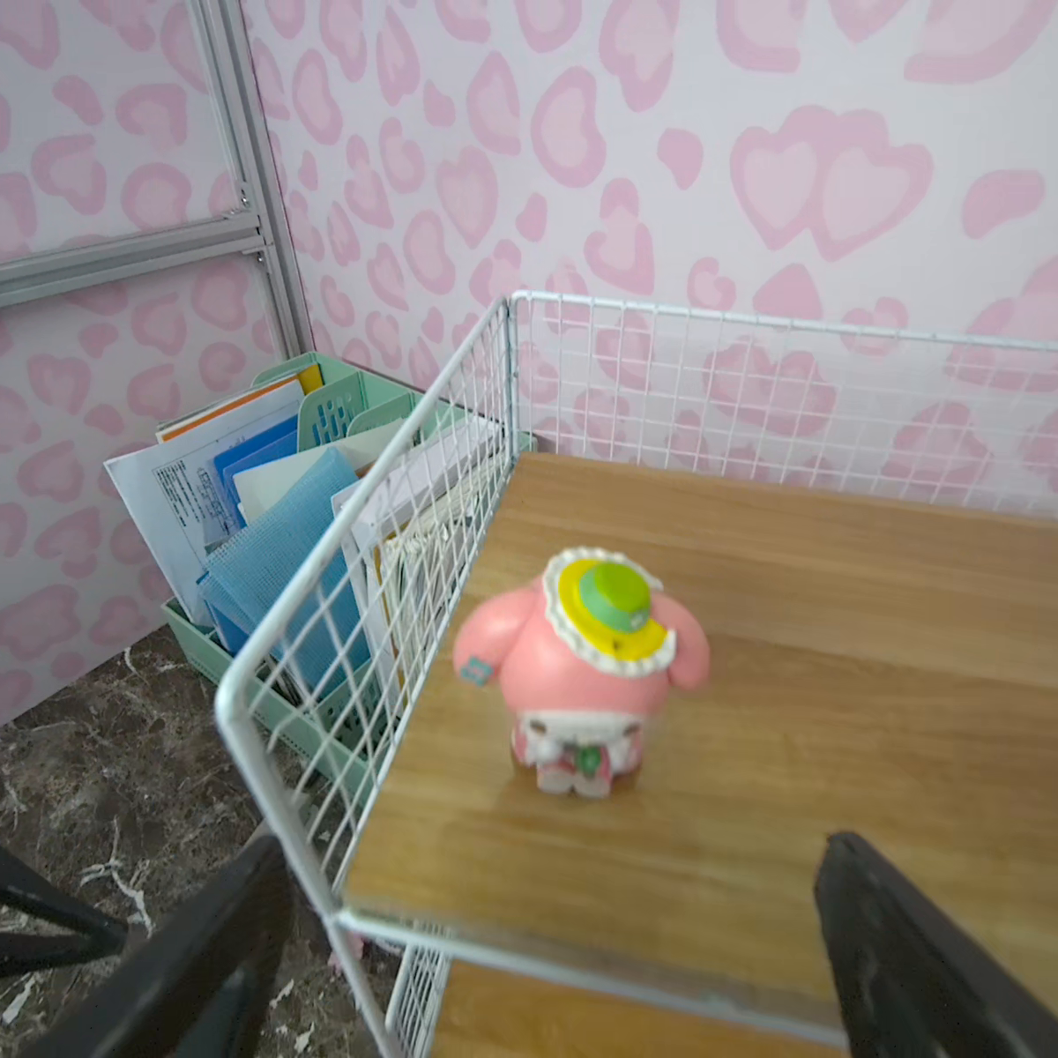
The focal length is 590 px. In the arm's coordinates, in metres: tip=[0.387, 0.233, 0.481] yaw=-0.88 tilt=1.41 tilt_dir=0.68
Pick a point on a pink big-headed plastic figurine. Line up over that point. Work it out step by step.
Pink big-headed plastic figurine: pixel (584, 641)
Spot straight below the gripper: (546, 992)
Gap right in the image ≈ 0.006 m
Gap up in the image ≈ 0.039 m
Image right, in the arm's axes = (cos(yaw), sin(yaw)) = (cos(-0.88), sin(-0.88)) = (0.637, -0.771)
Image up, in the arm's axes = (-sin(yaw), cos(yaw)) = (0.771, 0.637)
Move = gap right · image right + gap up · image up = 0.006 · (0.637, -0.771) + 0.039 · (0.771, 0.637) = (0.034, 0.020) m
Target = tip + move = (0.387, 0.233) + (0.034, 0.020) = (0.421, 0.253) m
Length of the move = √(0.034² + 0.020²) = 0.039 m
Lined up before moving (within 0.02 m)? 0.039 ≥ 0.02, so no
